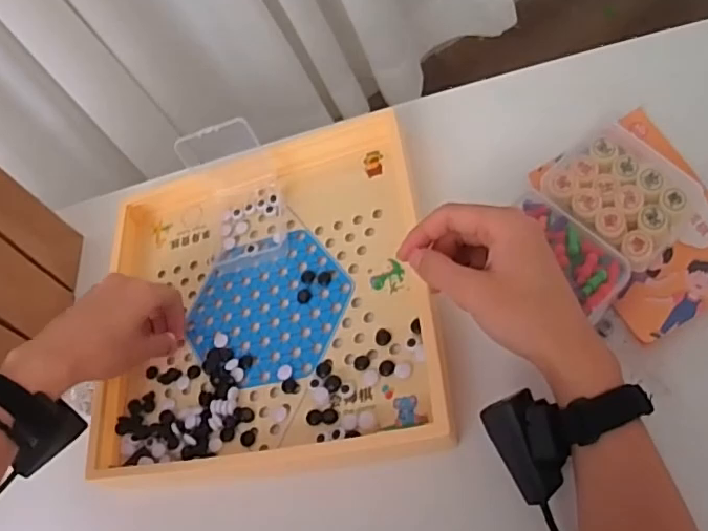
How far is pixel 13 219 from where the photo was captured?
0.576m

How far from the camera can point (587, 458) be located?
352 millimetres

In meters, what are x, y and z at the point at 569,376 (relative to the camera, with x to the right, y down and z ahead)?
(0.131, 0.066, 0.368)

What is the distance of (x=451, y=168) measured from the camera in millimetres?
611

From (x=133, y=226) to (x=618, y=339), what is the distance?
48.1 cm

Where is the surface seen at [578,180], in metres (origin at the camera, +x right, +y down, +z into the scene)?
(0.183, -0.064, 0.493)

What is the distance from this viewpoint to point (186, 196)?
2.084 ft

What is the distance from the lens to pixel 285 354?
0.525 meters

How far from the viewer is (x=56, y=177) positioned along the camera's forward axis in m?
1.010

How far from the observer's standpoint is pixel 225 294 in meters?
0.579

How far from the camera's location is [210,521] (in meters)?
0.483

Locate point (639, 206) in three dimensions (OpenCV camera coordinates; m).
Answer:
(0.224, -0.041, 0.463)

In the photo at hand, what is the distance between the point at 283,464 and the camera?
18.89 inches
